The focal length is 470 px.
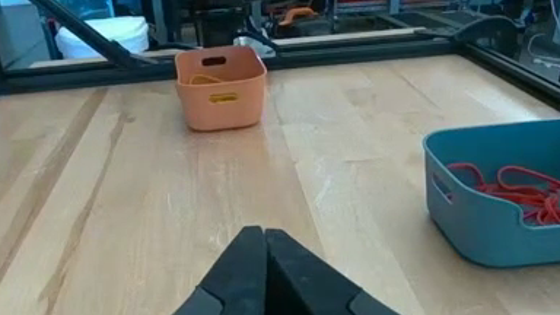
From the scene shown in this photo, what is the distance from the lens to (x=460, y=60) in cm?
73.1

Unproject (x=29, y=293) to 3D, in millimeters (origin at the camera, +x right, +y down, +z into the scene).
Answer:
(-173, 95, 307)

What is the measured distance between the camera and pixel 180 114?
58.9 cm

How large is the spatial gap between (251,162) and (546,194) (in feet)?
0.80

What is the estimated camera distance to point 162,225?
37.7 cm

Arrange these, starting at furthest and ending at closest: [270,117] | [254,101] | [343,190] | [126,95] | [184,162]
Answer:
1. [126,95]
2. [270,117]
3. [254,101]
4. [184,162]
5. [343,190]

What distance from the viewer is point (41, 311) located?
0.29 metres

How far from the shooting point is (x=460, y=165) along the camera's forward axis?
0.39m

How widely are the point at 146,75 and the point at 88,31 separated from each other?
4.16 inches

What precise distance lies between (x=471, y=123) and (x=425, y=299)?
0.29 m

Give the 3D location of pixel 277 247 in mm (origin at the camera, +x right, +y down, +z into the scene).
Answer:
(-1, 18, 93)

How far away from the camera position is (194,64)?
2.072 feet

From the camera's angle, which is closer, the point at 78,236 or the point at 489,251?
the point at 489,251

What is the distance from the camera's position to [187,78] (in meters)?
0.63

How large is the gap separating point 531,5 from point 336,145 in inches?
152.47

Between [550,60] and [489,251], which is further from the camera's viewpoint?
[550,60]

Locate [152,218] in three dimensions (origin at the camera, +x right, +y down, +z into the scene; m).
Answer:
(-0.107, 0.051, 0.386)

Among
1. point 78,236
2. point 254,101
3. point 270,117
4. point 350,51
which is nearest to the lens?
point 78,236

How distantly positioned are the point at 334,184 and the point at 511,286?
0.526ft

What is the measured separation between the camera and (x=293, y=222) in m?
0.38

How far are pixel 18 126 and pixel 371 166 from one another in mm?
442

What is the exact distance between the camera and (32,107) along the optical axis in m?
0.63

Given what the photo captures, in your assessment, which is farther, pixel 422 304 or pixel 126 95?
pixel 126 95
